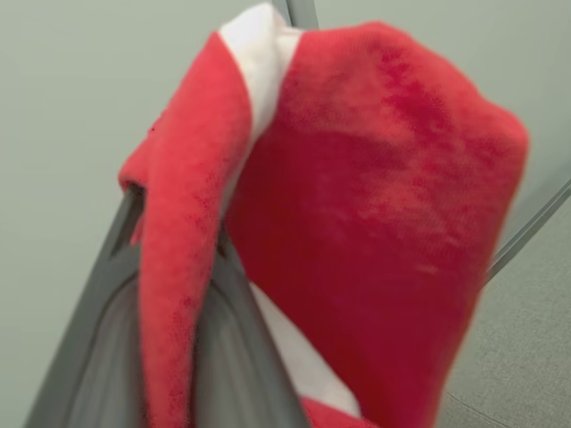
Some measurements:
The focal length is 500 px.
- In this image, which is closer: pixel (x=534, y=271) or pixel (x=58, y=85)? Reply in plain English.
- Pixel (x=58, y=85) is nearer the lens.
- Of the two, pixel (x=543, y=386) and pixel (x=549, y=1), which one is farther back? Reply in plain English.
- Pixel (x=549, y=1), by depth.
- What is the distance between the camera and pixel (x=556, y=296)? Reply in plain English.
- Close to 658 mm.
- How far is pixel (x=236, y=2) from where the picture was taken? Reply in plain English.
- The depth is 632 mm.
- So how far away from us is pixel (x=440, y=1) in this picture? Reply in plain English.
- Roughly 980 mm from the viewpoint.
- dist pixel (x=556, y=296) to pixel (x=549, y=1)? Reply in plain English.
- About 937 mm.
